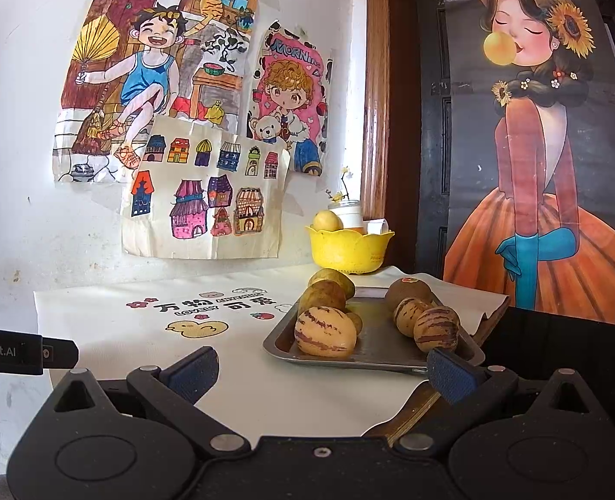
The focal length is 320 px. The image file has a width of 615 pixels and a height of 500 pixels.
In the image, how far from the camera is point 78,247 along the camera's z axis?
0.434 m

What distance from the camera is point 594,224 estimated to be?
629 mm

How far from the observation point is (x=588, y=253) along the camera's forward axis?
2.118 feet

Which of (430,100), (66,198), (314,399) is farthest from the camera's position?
(430,100)

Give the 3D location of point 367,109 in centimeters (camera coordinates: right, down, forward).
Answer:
(16.0, -39.0, 82.1)

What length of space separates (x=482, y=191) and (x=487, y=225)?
9.9 cm

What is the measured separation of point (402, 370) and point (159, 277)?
464mm

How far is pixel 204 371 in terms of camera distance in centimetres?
10.9

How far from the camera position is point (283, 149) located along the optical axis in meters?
0.715

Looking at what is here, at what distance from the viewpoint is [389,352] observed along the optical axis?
29.8 centimetres

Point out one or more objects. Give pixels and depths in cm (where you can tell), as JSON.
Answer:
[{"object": "white printed tablecloth", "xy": [146, 333], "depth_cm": 30.6}, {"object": "metal tray", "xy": [375, 354]}]

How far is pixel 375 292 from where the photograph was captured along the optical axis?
0.521m

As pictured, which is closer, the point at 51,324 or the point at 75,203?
the point at 51,324

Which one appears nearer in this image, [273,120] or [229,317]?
[229,317]

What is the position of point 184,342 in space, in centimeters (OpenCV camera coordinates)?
(-12.4, 9.0, 29.7)

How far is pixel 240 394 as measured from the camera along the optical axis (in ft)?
0.705

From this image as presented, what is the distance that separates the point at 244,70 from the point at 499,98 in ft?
2.397

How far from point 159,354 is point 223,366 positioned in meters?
0.064
